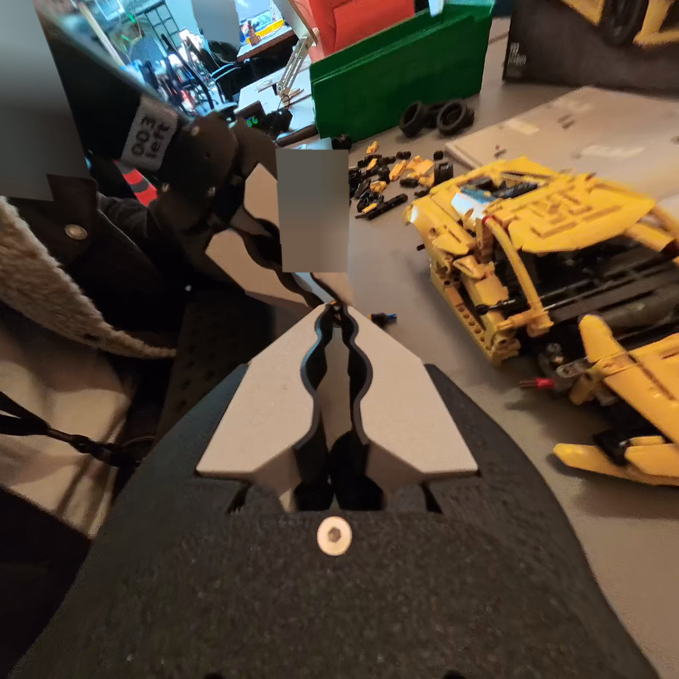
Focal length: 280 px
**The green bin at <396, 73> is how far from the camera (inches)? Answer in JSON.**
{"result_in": 17.7}

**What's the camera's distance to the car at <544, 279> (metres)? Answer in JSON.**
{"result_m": 0.177}

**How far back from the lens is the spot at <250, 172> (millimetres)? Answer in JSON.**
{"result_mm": 170}

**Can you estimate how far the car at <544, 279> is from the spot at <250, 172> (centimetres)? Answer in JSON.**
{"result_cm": 19.1}

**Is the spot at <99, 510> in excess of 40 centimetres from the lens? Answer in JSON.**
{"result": false}

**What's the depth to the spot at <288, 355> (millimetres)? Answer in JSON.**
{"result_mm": 100}

